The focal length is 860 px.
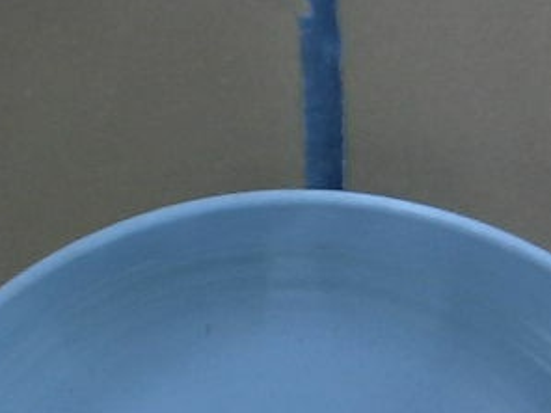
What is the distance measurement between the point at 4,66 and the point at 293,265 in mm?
83

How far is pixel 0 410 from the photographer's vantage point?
18.2cm

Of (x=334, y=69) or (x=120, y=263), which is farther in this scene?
(x=334, y=69)

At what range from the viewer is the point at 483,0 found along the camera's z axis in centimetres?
20.7

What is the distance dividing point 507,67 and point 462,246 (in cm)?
5.2

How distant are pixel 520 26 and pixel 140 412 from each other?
0.124m

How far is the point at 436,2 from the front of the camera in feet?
0.677

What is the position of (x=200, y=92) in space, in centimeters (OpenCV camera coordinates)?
(-1.8, -2.7, 20.2)

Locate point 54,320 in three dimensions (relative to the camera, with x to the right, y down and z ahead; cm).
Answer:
(-4.7, 2.5, 18.1)

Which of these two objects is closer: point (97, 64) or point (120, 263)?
point (120, 263)

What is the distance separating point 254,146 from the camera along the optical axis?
20.1 cm

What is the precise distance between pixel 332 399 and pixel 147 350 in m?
0.042

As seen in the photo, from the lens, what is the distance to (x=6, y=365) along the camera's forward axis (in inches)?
7.07

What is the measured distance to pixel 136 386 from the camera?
0.190 meters

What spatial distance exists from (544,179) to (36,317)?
0.386 feet

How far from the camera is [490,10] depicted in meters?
0.207

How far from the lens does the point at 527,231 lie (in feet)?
0.659

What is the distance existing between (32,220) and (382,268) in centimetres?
8.1

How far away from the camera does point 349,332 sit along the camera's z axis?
19.2 centimetres

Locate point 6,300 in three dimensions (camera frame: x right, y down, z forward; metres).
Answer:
(-0.054, 0.019, 0.169)

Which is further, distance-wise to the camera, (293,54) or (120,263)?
(293,54)
